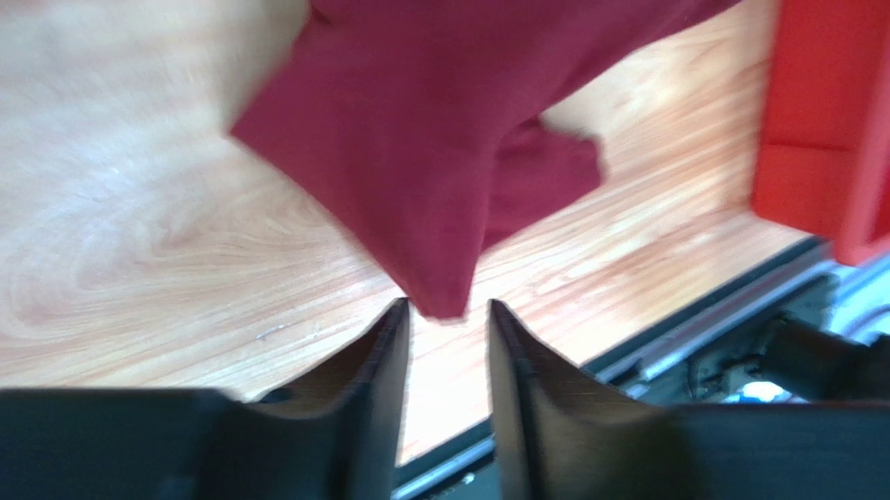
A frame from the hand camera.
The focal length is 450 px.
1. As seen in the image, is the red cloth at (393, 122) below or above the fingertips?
above
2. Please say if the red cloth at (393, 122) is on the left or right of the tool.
left
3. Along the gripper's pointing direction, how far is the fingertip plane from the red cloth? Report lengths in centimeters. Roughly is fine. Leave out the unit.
9
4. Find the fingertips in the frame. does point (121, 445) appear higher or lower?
lower
